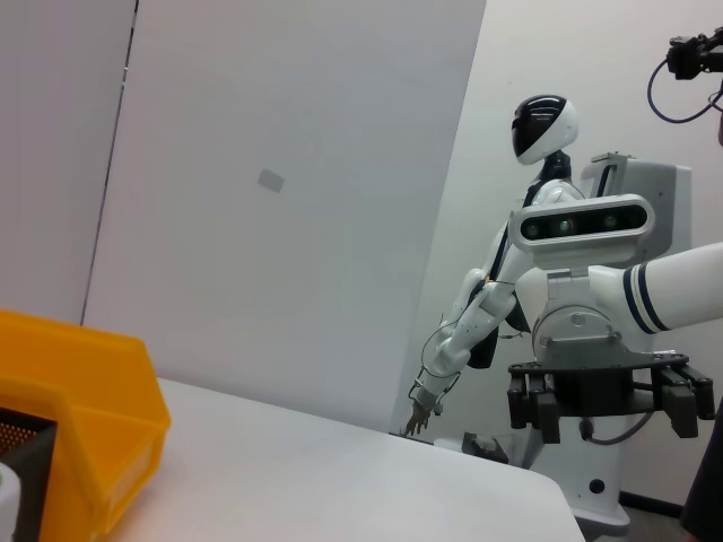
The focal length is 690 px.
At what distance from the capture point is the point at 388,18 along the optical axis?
30.67 inches

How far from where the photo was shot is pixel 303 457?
68.7cm

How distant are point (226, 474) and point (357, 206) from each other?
34.7 centimetres

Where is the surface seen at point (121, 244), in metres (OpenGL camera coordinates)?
(-0.281, 0.036, -0.835)

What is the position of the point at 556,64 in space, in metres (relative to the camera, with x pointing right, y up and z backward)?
(0.778, 0.807, -2.671)

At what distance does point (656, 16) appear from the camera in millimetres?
2673

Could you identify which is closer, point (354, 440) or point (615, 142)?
point (354, 440)

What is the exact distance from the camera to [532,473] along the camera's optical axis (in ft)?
2.55

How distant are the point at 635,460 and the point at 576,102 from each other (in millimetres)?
1589

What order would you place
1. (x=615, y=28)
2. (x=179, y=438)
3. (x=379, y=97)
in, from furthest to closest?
(x=615, y=28), (x=379, y=97), (x=179, y=438)

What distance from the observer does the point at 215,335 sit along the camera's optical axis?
0.84 metres

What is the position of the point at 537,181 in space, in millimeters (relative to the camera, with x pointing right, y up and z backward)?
(568, 289, -2146)

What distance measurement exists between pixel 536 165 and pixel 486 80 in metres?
0.38

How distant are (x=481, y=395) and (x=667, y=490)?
1.11 meters

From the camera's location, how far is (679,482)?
3101 mm

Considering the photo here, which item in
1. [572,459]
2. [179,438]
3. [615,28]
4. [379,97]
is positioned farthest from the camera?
[615,28]

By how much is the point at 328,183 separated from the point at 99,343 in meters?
0.36

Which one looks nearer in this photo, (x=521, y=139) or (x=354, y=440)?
(x=354, y=440)

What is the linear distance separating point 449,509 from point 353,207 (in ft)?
1.17

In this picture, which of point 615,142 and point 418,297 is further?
point 615,142

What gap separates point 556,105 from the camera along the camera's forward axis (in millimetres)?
2100

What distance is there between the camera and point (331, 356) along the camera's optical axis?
2.755 feet

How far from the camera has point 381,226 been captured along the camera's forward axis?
816 mm
